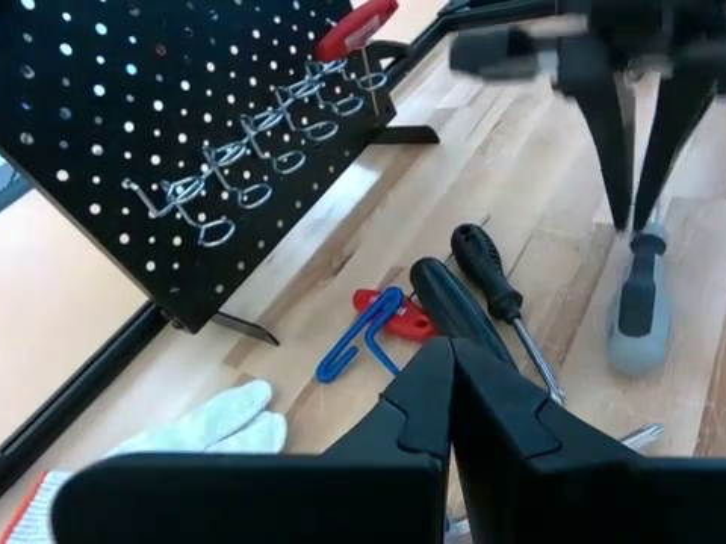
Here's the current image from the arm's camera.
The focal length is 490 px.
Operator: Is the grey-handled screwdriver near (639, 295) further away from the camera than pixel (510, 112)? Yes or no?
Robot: No.
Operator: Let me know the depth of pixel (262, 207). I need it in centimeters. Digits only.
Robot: 40.8
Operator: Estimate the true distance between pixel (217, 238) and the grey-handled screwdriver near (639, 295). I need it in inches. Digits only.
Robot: 11.5
